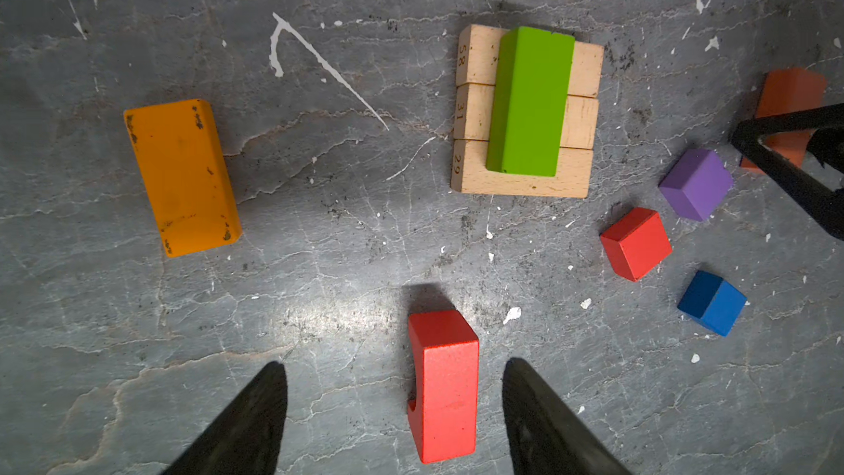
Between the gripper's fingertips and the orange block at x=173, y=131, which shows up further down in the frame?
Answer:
the gripper's fingertips
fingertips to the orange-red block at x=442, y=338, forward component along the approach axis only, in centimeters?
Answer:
5.3
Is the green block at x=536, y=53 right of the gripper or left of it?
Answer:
right
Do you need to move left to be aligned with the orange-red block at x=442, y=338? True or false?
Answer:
false
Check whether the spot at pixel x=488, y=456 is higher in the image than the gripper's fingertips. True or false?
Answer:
false
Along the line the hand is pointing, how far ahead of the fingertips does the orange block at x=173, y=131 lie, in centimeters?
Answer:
6.8
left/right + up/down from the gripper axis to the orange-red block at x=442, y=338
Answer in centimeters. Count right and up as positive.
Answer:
2.5, -4.2
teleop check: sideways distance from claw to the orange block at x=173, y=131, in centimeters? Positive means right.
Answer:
-8.9
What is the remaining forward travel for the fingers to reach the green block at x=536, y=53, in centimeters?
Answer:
9.2
